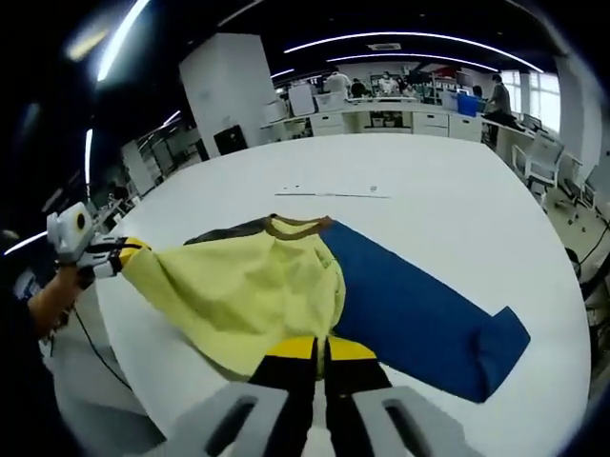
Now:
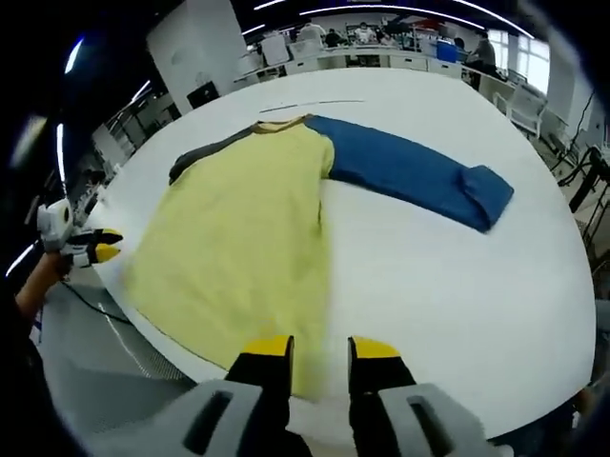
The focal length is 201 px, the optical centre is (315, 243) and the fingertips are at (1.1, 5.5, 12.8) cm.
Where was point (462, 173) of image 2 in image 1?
[480, 331]
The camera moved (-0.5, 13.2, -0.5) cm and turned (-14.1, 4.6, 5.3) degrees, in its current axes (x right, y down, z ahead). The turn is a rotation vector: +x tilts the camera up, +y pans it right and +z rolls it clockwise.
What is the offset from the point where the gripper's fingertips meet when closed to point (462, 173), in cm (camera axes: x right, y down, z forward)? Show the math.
Same point in image 1: (480, 331)
Lens distortion: too large to triangulate
Estimated depth ≈ 19.8 cm
Right of the camera ≈ 19.0 cm
Down from the camera ≈ -9.0 cm
From the fingertips = (right, down, depth) - fingertips = (19.0, -9.0, 19.8) - (1.1, 5.5, 12.8) = (17.9, -14.5, 7.0) cm
Would the fingertips close on that exact spot? no
